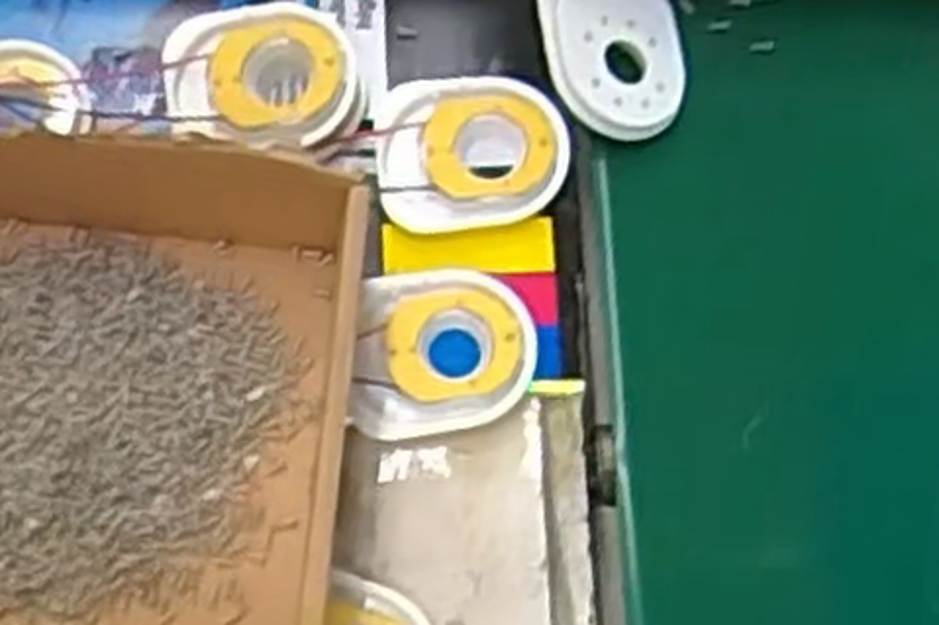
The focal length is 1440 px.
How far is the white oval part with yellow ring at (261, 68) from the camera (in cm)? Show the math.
Endpoints: (162, 76), (360, 76)
Actual size ≈ 6.0 cm
Size in pixels = 360 − 162 = 198 px
Depth = focal length × actual size / size in pixels = 1440 × 6.0 / 198 = 43.6 cm
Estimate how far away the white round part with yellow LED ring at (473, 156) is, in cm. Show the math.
Endpoints: (375, 155), (571, 155)
Actual size ≈ 5.9 cm
Size in pixels = 571 − 375 = 196 px
Depth = focal length × actual size / size in pixels = 1440 × 5.9 / 196 = 43.3 cm
